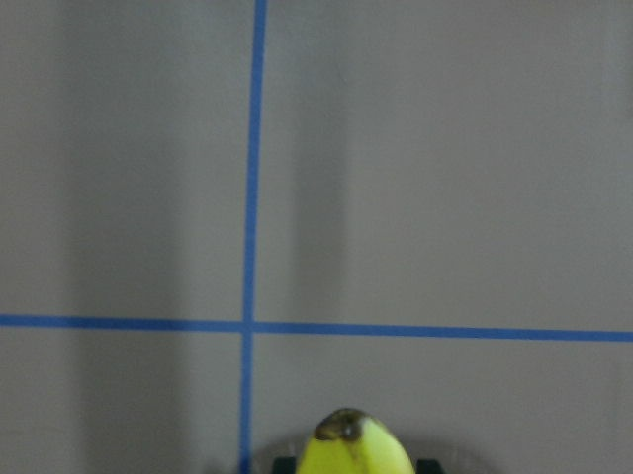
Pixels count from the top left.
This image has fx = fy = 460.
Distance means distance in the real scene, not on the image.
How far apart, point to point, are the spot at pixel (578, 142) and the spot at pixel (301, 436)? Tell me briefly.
It's about 15.0 inches.
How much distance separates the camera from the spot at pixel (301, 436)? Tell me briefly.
That's 16.3 inches.
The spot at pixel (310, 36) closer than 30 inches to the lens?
yes
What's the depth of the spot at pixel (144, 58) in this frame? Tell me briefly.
Somewhere near 15.1 inches.
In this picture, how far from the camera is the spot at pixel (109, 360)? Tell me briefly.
I'd say 15.3 inches.
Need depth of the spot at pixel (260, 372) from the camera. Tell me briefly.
Around 16.0 inches.
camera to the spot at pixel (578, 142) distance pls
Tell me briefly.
Roughly 17.3 inches.
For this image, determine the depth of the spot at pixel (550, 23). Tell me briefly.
It's roughly 16.9 inches from the lens.
